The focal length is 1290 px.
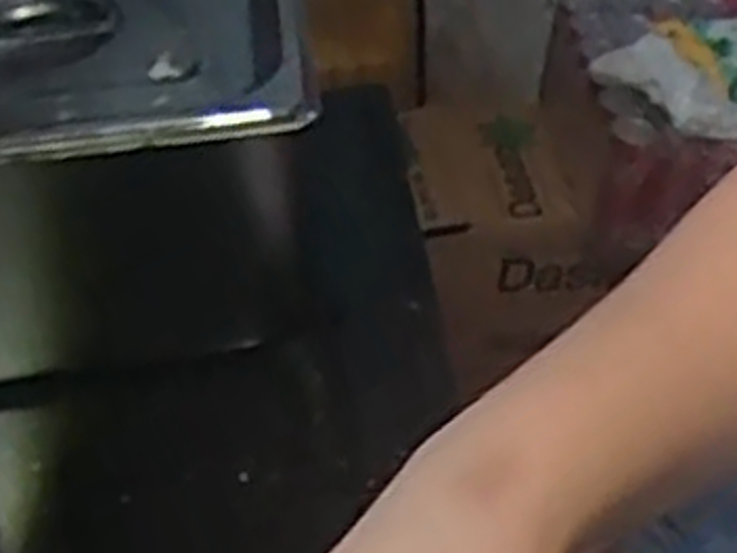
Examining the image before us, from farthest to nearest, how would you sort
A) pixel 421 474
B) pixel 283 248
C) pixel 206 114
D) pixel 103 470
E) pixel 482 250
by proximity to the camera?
1. pixel 482 250
2. pixel 283 248
3. pixel 103 470
4. pixel 206 114
5. pixel 421 474

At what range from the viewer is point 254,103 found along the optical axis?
27.41 inches

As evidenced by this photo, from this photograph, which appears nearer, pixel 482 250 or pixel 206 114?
pixel 206 114

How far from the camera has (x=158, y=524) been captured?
0.749m

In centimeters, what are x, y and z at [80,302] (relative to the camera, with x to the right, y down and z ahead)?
(-18.1, 1.7, 81.9)

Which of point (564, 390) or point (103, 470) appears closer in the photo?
point (564, 390)

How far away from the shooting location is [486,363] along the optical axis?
1555 mm

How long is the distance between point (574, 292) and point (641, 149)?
23.2 centimetres

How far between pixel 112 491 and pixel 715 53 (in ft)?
2.871

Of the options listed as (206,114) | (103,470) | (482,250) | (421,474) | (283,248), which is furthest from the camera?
(482,250)

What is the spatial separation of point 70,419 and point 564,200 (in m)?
0.831

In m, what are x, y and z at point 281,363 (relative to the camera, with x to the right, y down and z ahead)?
(-0.056, 0.056, 0.829)

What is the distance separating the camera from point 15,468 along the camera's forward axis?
800 millimetres

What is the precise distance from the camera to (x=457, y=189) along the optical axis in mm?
1760

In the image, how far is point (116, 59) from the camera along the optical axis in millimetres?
752

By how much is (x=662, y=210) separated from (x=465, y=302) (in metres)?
0.254

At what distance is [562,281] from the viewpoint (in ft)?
5.052

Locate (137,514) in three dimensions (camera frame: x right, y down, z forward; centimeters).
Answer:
(-13.4, 13.8, 75.2)

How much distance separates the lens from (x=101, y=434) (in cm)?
80.0

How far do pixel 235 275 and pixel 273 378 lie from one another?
0.364 feet

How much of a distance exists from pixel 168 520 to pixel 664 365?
0.442 metres

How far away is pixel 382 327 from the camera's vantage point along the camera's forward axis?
846 millimetres
